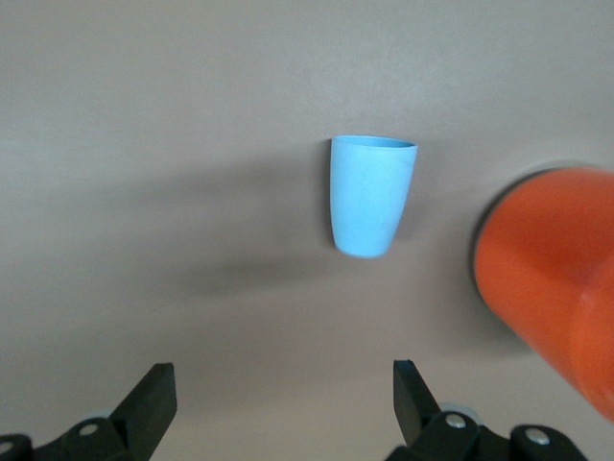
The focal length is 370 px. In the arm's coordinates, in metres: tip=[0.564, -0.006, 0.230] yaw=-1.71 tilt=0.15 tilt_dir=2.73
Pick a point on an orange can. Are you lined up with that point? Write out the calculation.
Orange can: at (544, 242)
Going straight down, the gripper lands at: (304, 236)
Gap right in the picture ≈ 0.187 m
Gap up in the picture ≈ 0.018 m
Picture right, in the arm's axes = (cos(yaw), sin(yaw)) = (cos(-1.71), sin(-1.71)) = (-0.139, -0.990)
Picture up, in the arm's axes = (-sin(yaw), cos(yaw)) = (0.990, -0.139)
Move = gap right × picture right + gap up × picture up = 0.187 × (-0.139, -0.990) + 0.018 × (0.990, -0.139) = (-0.008, -0.188) m
Goal = tip + move = (0.564, -0.006) + (-0.008, -0.188) = (0.556, -0.194) m
Distance to move = √((-0.008)² + (-0.188)²) = 0.188 m
Lined up (within 0.02 m)? 0.188 ≥ 0.02, so no
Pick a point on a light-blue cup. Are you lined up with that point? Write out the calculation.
Light-blue cup: at (371, 167)
Going straight down, the gripper lands at: (304, 236)
Gap right in the picture ≈ 0.056 m
Gap up in the picture ≈ 0.074 m
Picture right, in the arm's axes = (cos(yaw), sin(yaw)) = (cos(-1.71), sin(-1.71)) = (-0.139, -0.990)
Picture up, in the arm's axes = (-sin(yaw), cos(yaw)) = (0.990, -0.139)
Move = gap right × picture right + gap up × picture up = 0.056 × (-0.139, -0.990) + 0.074 × (0.990, -0.139) = (0.065, -0.066) m
Goal = tip + move = (0.564, -0.006) + (0.065, -0.066) = (0.629, -0.072) m
Distance to move = √(0.065² + (-0.066)²) = 0.093 m
Lined up (within 0.02 m)? 0.093 ≥ 0.02, so no
